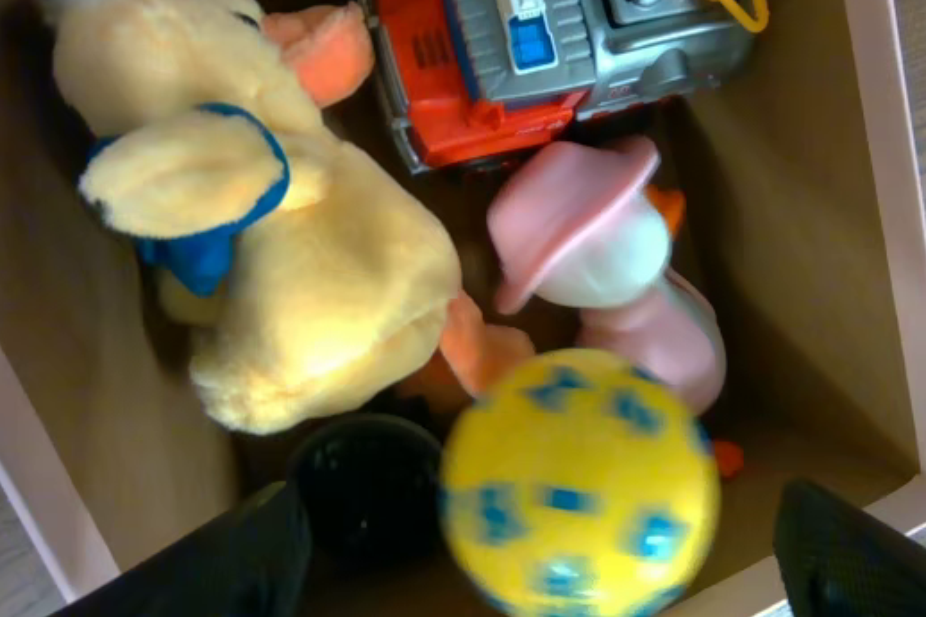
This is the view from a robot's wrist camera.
1. If you sort the yellow lettered ball at pixel (581, 476) and the yellow plush duck at pixel (251, 201) by negative x ascending, which is at index 0, the yellow plush duck at pixel (251, 201) or the yellow lettered ball at pixel (581, 476)?
the yellow lettered ball
2. If this photo were flipped top-to-bottom, on which side of centre would the yellow plush duck at pixel (251, 201) be: right or left?
left
